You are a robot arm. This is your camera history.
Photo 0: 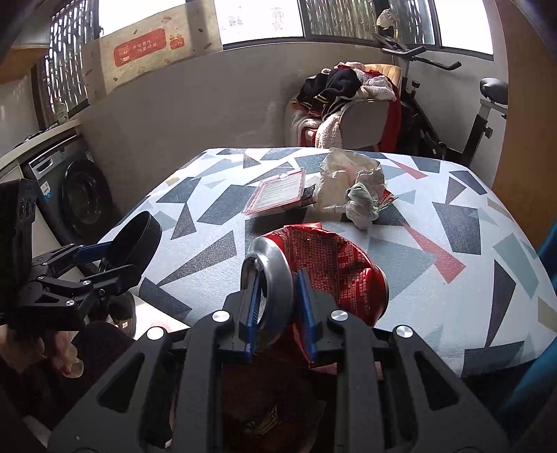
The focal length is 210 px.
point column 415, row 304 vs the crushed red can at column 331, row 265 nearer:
the crushed red can at column 331, row 265
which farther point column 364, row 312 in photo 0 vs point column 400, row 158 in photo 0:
point column 400, row 158 in photo 0
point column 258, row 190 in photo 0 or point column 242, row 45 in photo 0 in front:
point column 258, row 190 in photo 0
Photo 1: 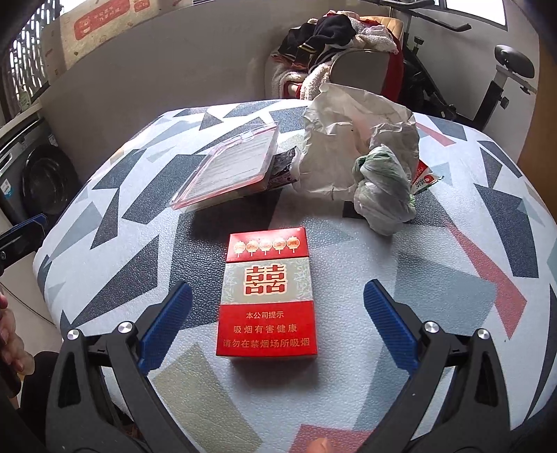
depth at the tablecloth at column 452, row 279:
12.4cm
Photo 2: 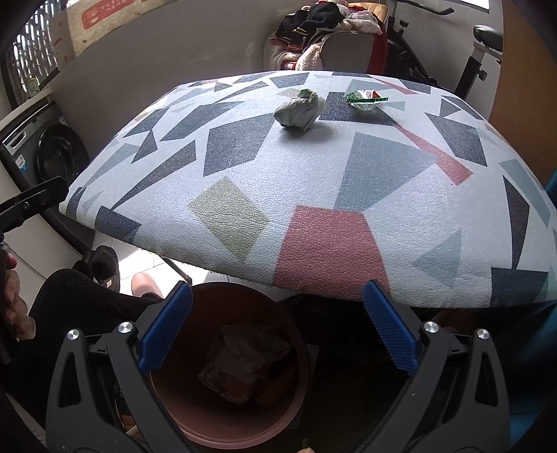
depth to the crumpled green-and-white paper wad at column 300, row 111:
22.8cm
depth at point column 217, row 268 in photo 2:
16.2cm
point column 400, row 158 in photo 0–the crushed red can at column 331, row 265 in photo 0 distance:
53.7cm
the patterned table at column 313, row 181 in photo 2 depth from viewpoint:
19.1cm
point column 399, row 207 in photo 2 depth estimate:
15.9cm
